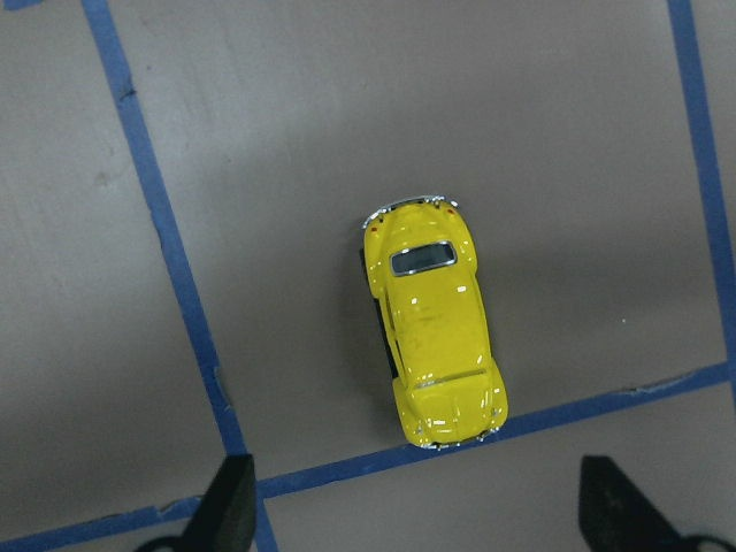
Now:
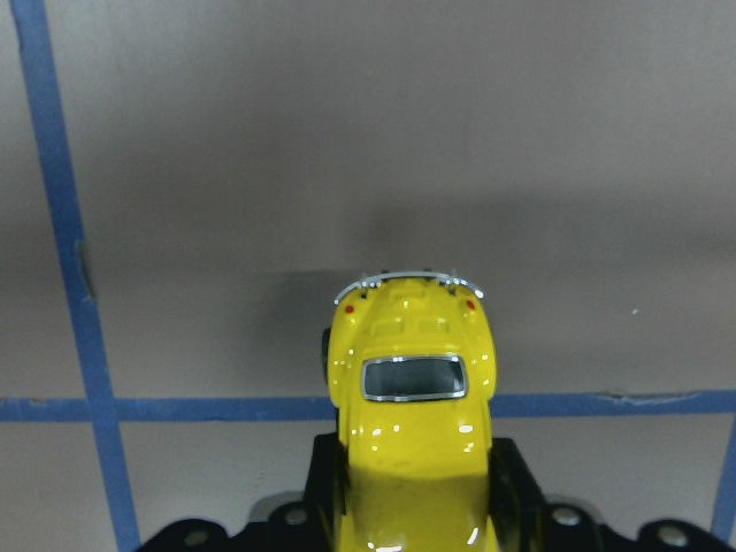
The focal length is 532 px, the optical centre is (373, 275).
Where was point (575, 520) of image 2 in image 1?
on the gripper
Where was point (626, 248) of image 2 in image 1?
[600, 278]
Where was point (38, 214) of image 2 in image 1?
[185, 356]
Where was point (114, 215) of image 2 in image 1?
[237, 344]
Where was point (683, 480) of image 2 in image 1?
[710, 445]
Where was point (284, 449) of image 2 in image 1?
[390, 492]
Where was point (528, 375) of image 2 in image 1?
[559, 389]
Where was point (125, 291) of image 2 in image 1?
[253, 396]
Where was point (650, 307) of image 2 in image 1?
[633, 316]
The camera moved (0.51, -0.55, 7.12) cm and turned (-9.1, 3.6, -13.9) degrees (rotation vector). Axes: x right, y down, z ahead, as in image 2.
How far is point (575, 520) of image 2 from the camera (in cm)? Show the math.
Match in image 1: it moves with the camera, so can't triangulate
Depth: about 10.4 cm
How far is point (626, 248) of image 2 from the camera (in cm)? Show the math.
Match in image 1: (600, 278)
Lens distortion: small
Corrected for the turn = (600, 278) rotated by (9.1, -3.6, 13.9) degrees = (565, 244)
Parallax in x = 565 - 626 = -61 px
Pixels from centre = 565 - 373 = 192 px
Depth = (focal length * move right - pixels from centre * move ahead) / parallax = (532 * 0.51 - 192 * 7.12) / (-61) = (271.32 - 1367.04) / (-61) = -1095.72 / (-61) = 18.0 cm
